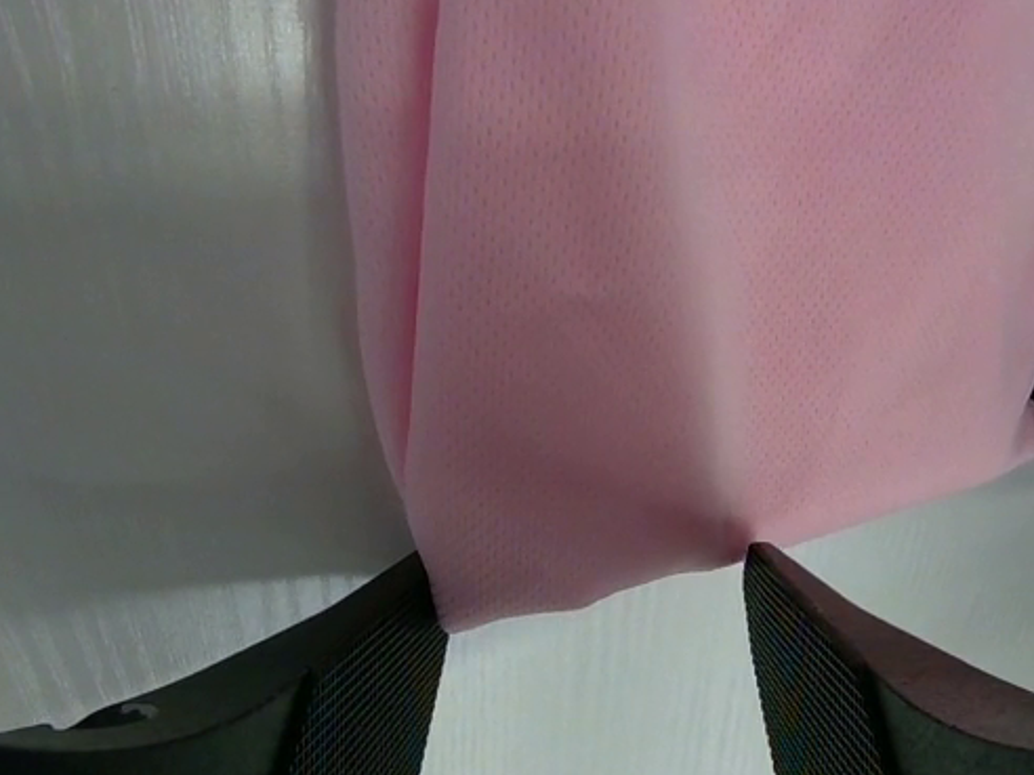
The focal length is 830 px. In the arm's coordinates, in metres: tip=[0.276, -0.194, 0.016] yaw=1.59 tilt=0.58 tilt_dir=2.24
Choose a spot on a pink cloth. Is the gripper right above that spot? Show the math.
Pink cloth: pixel (766, 261)
Going straight down, the gripper lands at: (591, 557)
Gap right in the image ~ 0.033 m
Gap up in the image ~ 0.049 m
Image right, in the arm's axes = (cos(yaw), sin(yaw)) = (cos(1.59), sin(1.59)) = (-0.019, 1.000)
Image up, in the arm's axes = (-sin(yaw), cos(yaw)) = (-1.000, -0.019)
Move = gap right * image right + gap up * image up = 0.033 * (-0.019, 1.000) + 0.049 * (-1.000, -0.019) = (-0.050, 0.032) m
Target = tip + move = (0.276, -0.194) + (-0.050, 0.032) = (0.226, -0.162) m
Length of the move = sqrt((-0.050)**2 + 0.032**2) = 0.059 m
Lined up (within 0.02 m)? 0.059 >= 0.02, so no
